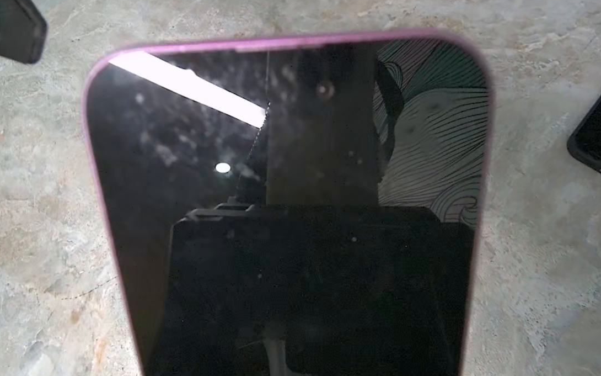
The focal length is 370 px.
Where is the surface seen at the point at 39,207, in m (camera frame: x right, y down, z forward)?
(-0.270, 0.020, 0.387)

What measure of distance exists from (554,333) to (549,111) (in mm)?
172

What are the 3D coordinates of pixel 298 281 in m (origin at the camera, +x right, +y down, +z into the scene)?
(0.000, 0.017, 0.072)

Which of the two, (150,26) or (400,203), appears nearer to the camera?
(400,203)

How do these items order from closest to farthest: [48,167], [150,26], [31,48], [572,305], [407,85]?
1. [407,85]
2. [31,48]
3. [572,305]
4. [48,167]
5. [150,26]

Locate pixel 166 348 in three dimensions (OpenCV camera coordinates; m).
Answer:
(-0.029, 0.032, 0.078)

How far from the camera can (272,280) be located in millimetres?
72

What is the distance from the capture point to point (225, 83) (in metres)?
0.064

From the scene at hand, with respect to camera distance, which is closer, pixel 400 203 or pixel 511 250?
pixel 400 203

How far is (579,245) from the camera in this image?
0.275m

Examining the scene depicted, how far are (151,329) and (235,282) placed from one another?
0.022 meters

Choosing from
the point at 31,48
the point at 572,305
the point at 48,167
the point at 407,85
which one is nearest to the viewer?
the point at 407,85

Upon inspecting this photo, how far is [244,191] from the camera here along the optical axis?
0.223 ft

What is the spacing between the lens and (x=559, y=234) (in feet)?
0.920

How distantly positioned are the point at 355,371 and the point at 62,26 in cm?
56.4

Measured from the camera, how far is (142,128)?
0.218ft

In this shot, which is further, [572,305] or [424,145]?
[572,305]

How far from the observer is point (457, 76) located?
61 millimetres

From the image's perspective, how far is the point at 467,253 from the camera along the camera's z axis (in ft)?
0.230

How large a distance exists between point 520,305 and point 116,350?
1.071 feet

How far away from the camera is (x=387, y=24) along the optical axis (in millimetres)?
388

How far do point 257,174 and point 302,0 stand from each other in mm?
402
